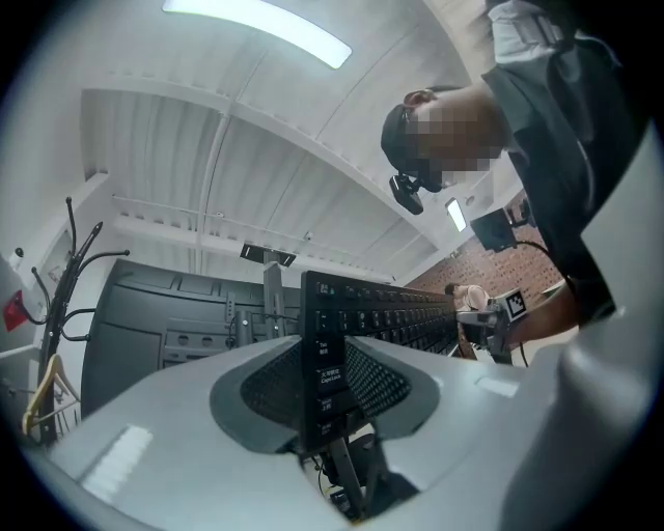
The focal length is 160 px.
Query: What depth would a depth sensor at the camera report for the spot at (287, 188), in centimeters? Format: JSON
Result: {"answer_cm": 156.7}
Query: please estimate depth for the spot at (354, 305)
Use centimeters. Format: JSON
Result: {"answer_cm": 11.5}
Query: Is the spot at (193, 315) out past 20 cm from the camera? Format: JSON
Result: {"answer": true}
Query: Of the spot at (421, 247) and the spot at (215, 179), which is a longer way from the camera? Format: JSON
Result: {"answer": "spot at (421, 247)"}
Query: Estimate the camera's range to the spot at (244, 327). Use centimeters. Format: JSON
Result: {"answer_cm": 39.5}
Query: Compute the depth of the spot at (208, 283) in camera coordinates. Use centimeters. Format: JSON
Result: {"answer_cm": 53.1}
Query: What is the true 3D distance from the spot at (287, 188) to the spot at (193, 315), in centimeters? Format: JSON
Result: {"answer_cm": 152.7}
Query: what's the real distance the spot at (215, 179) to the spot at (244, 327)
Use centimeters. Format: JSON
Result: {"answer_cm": 159.0}
